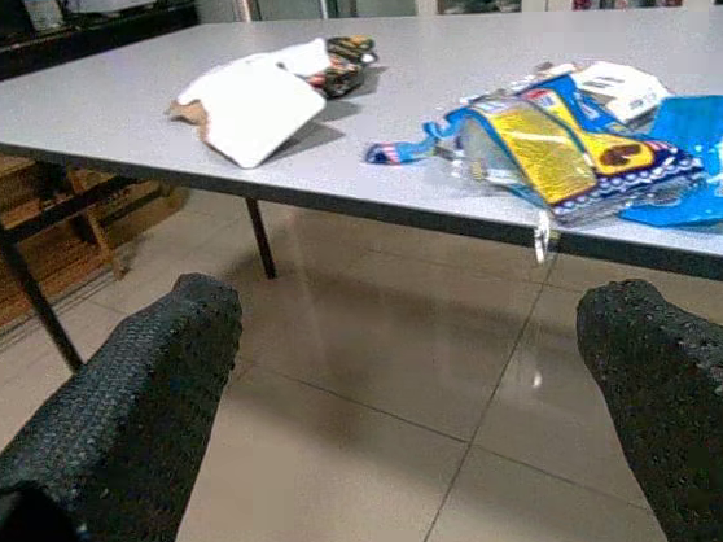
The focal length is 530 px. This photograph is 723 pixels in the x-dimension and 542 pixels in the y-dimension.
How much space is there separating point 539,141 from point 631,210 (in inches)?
2.73

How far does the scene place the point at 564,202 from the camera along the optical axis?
303mm

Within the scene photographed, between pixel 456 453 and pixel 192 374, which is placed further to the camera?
pixel 456 453

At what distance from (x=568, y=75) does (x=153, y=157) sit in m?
0.37

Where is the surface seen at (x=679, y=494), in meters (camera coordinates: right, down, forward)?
(0.044, 0.031, 0.072)

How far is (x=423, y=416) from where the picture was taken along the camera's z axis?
102.3 cm

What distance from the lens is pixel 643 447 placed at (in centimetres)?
8.2

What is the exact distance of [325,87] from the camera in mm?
537

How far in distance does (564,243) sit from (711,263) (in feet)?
0.25

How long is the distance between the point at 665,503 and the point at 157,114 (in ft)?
2.11

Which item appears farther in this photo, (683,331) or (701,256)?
(701,256)

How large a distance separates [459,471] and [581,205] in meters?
0.73

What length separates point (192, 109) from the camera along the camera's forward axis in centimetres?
56.9

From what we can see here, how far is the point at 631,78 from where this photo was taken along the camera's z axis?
416mm

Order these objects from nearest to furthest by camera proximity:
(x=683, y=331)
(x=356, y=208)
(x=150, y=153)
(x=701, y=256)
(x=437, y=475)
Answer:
(x=683, y=331) → (x=701, y=256) → (x=356, y=208) → (x=150, y=153) → (x=437, y=475)

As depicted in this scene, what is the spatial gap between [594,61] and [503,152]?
0.33 m

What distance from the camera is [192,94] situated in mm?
581

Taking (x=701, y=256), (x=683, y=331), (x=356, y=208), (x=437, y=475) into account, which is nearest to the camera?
(x=683, y=331)

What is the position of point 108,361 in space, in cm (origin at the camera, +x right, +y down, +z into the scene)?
(-3.2, 1.1, 6.9)

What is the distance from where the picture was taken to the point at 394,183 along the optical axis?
38.4cm

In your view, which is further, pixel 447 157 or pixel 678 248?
pixel 447 157

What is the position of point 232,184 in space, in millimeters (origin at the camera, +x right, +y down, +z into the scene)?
(-107, -72, 439)

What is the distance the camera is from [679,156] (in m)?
0.30
